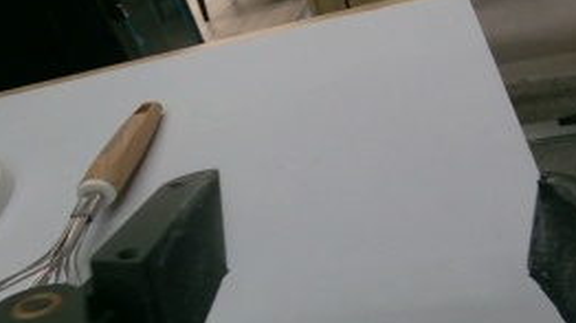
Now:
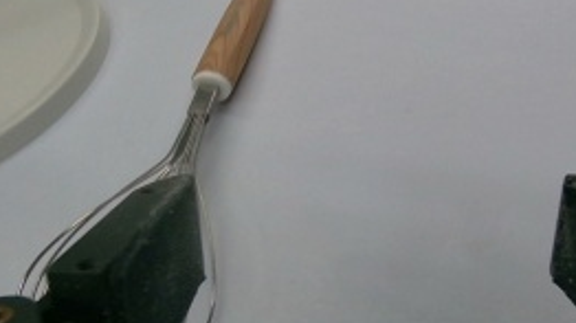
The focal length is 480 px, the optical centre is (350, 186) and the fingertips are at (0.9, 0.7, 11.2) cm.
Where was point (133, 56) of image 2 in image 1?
[32, 197]
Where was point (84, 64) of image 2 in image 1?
out of view
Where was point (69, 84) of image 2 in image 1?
out of view
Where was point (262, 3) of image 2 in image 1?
[147, 126]
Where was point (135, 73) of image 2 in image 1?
[32, 210]
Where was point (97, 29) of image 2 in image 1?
out of view
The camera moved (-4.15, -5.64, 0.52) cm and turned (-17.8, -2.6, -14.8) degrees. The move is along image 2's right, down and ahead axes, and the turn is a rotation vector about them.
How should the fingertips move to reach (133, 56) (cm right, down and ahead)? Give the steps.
Match in image 1: (32, 197)
Lens distortion: small
Corrected for the turn = (32, 197) rotated by (17.8, 2.6, 14.8) degrees = (69, -37)
Parallax in y = -37 − 56 = -93 px
Pixels from centre = -37 − 186 = -223 px
Depth = (focal length × move down − pixels from centre × move ahead) ÷ parallax = (480 × (-5.64) − (-223) × 0.52) ÷ (-93) = (-2707.2 − (-115.96)) ÷ (-93) = -2591.24 ÷ (-93) = 27.9 cm
Right of the camera ≈ -12.7 cm
Down from the camera ≈ -7.6 cm
Offset = (right, down, depth) − fingertips = (-12.7, -7.6, 27.9) − (0.9, 0.7, 11.2) = (-13.6, -8.3, 16.7) cm
Between the fingers? no
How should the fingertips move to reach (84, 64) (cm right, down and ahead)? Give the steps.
Match in image 1: out of view, so can't triangulate
Depth by eye ≈ 27.0 cm
Right of the camera = (x − centre x) × depth ÷ focal length = (84 − 350) × 27.0 ÷ 480 = -15.0 cm
Down from the camera = (y − centre y) × depth ÷ focal length = (64 − 186) × 27.0 ÷ 480 = -6.9 cm
Offset = (right, down, depth) − fingertips = (-15.0, -6.9, 27.0) − (0.9, 0.7, 11.2) = (-15.9, -7.6, 15.8) cm
Between the fingers? no
